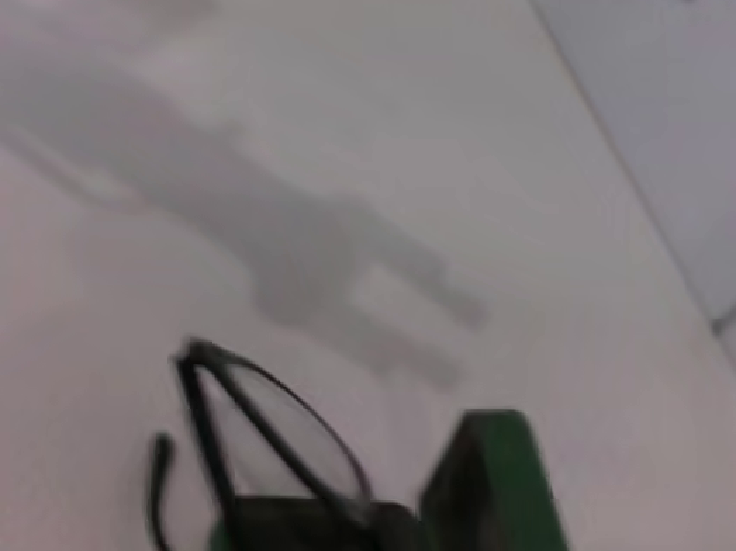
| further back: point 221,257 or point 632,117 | point 632,117 |
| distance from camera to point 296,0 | 44.8 centimetres |
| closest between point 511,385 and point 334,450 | point 334,450 |
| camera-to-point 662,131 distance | 44.9 centimetres |
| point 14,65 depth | 32.8 centimetres |
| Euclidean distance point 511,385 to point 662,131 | 18.6 centimetres |
